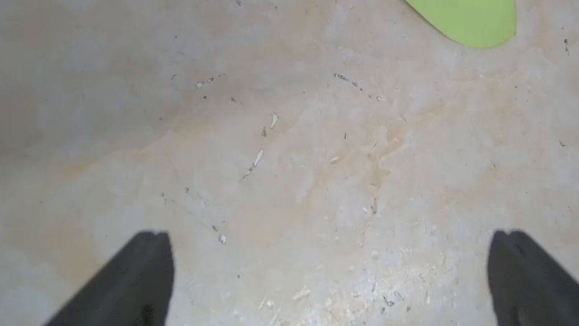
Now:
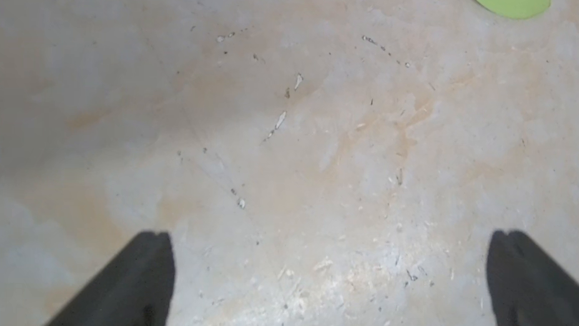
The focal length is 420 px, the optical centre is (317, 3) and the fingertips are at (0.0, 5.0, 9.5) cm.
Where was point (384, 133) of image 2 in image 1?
[358, 165]
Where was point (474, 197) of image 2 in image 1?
[447, 222]
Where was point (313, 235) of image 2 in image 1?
[292, 266]
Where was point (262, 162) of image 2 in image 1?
[241, 198]
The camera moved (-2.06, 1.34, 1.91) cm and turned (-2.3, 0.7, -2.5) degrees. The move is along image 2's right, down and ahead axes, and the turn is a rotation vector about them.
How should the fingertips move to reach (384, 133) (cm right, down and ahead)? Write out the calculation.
Match in image 1: (358, 165)
Lens distortion: small
Corrected for the turn = (358, 165) rotated by (2.3, -0.7, 2.5) degrees = (346, 147)
Parallax in x = 346 − 384 = -38 px
Pixels from centre = 346 − 317 = 29 px
Depth = (focal length × move right − pixels from centre × move ahead) ÷ parallax = (420 × (-2.06) − 29 × 1.91) ÷ (-38) = (-865.2 − 55.39) ÷ (-38) = -920.59 ÷ (-38) = 24.2 cm
Right of the camera ≈ 3.8 cm
Down from the camera ≈ 7.0 cm
From the fingertips = (right, down, depth) − fingertips = (3.8, 7.0, 24.2) − (0.0, 5.0, 9.5) = (3.8, 2.0, 14.7) cm
If I closed now, would that point be between the fingertips? no
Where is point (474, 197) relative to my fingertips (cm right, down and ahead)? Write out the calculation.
Match in image 1: (447, 222)
Lens distortion: small
Corrected for the turn = (447, 222) rotated by (2.3, -0.7, 2.5) degrees = (430, 205)
Parallax in x = 430 − 474 = -44 px
Pixels from centre = 430 − 317 = 113 px
Depth = (focal length × move right − pixels from centre × move ahead) ÷ parallax = (420 × (-2.06) − 113 × 1.91) ÷ (-44) = (-865.2 − 215.83) ÷ (-44) = -1081.03 ÷ (-44) = 24.6 cm
Right of the camera ≈ 9.1 cm
Down from the camera ≈ 10.5 cm
From the fingertips = (right, down, depth) − fingertips = (9.1, 10.5, 24.6) − (0.0, 5.0, 9.5) = (9.1, 5.5, 15.1) cm
If I closed now, would that point be between the fingertips? no
